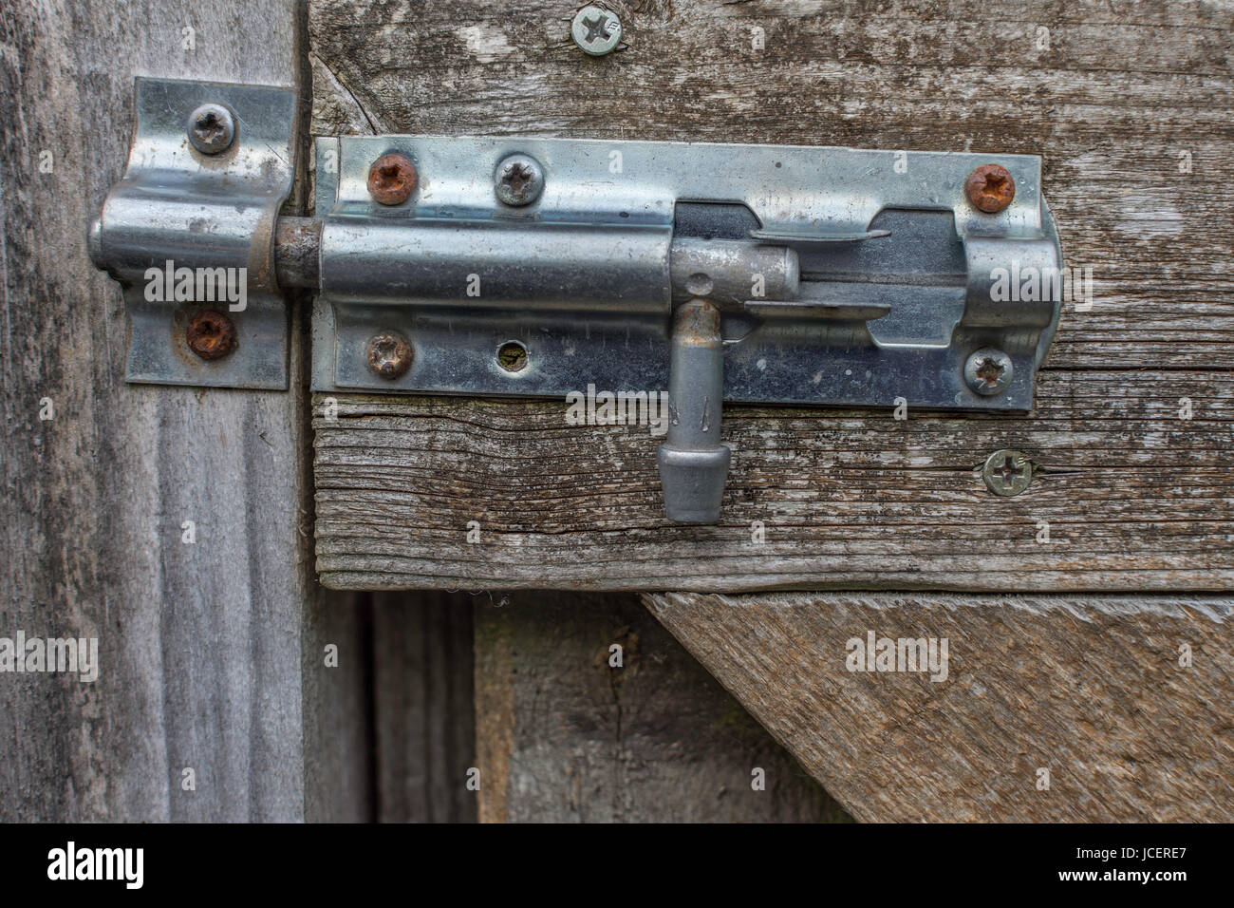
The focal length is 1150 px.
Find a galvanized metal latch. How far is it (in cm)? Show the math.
Location: (595, 274)
Edges: (91, 236), (1054, 303)
Size in the image = √((1054 - 91)² + (303 - 236)²) = 965 px
Actual size ≈ 15.5 cm
Depth = focal length · actual size / size in the image = 1150 · 15.5 / 965 = 18.5 cm
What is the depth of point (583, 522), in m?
0.193
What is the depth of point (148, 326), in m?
0.189
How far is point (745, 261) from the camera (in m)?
0.178
